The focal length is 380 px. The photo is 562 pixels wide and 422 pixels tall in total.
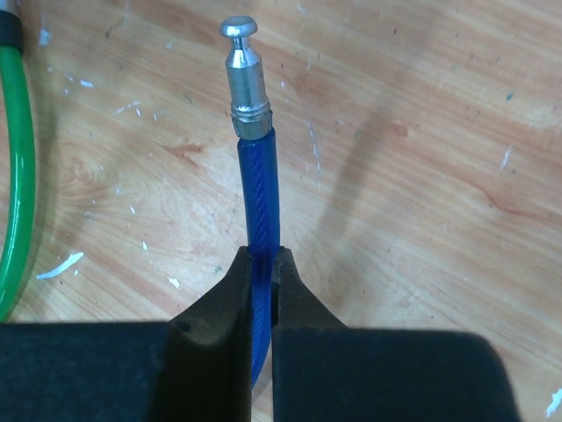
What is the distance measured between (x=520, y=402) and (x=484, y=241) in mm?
75

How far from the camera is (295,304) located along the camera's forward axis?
0.09m

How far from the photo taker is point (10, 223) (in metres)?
0.20

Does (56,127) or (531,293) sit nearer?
(531,293)

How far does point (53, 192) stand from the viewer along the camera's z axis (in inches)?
8.64

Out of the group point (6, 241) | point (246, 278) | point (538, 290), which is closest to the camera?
point (246, 278)

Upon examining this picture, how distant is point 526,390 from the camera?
172mm

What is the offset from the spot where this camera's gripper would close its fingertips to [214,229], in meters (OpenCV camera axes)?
(-0.030, -0.009, 0.052)

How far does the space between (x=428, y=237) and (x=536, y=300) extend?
5.5 cm

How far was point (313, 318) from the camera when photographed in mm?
81

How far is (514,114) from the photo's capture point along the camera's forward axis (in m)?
0.18

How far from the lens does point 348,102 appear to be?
0.623ft

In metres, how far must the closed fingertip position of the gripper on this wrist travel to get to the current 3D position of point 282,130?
0.08

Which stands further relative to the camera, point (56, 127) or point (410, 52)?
point (56, 127)

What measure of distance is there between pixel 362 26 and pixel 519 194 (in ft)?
0.37

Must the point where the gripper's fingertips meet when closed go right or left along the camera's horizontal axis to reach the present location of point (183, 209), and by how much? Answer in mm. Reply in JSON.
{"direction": "left", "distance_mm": 48}

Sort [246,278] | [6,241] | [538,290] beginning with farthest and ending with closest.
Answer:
[6,241] → [538,290] → [246,278]

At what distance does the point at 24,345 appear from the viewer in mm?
33

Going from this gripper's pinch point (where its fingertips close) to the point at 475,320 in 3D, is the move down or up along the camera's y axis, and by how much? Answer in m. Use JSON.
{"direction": "down", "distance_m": 0.033}

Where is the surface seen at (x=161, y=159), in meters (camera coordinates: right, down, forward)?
(-0.066, -0.028, 0.208)

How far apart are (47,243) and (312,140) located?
16.3 cm

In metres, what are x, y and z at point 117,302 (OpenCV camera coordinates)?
(-0.091, 0.051, 0.210)

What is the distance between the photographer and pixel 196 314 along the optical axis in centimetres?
8.4

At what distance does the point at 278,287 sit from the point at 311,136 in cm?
11.0

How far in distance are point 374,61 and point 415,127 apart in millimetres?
39

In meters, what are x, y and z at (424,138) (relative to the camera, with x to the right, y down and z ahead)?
(0.070, -0.035, 0.183)

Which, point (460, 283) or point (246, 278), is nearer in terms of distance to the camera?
point (246, 278)
